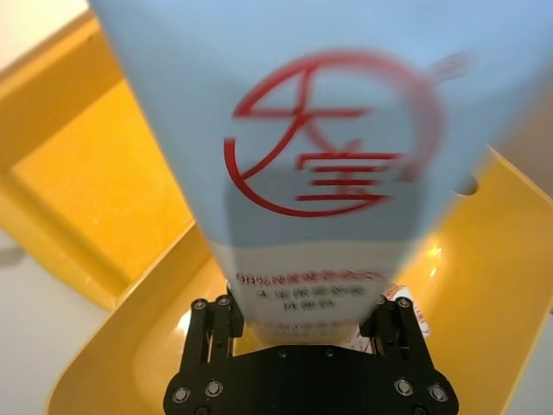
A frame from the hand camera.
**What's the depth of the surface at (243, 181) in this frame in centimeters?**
6.8cm

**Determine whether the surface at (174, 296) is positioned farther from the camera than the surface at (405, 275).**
no

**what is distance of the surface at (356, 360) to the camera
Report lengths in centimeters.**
11.6cm

